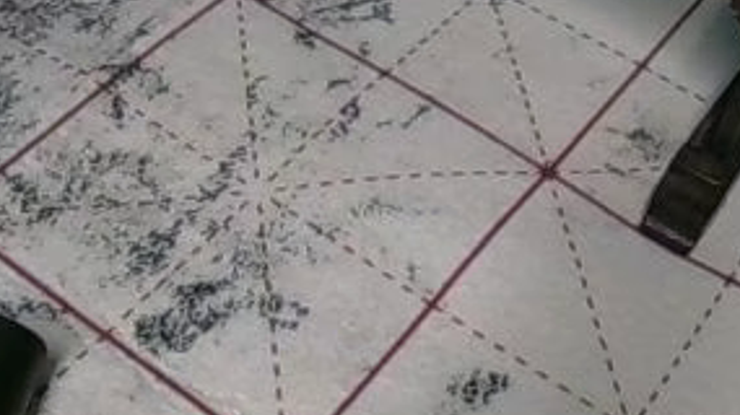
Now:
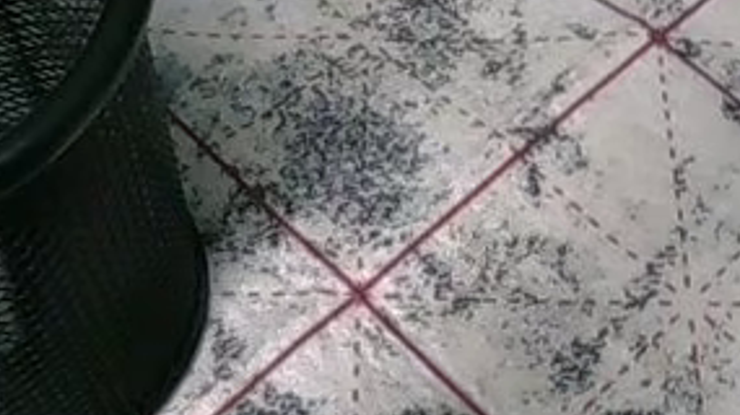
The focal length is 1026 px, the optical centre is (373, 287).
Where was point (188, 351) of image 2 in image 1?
out of view
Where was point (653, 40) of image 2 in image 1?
out of view
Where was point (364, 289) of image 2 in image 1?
out of view
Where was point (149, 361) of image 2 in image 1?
out of view
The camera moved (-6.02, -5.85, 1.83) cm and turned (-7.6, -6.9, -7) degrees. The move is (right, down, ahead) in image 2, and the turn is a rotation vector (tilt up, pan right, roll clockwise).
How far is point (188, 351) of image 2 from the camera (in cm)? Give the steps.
Same point in image 1: out of view, so can't triangulate
Depth by eye ≈ 20.6 cm
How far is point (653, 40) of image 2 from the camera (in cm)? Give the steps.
Same point in image 1: out of view, so can't triangulate
Depth by eye ≈ 24.9 cm
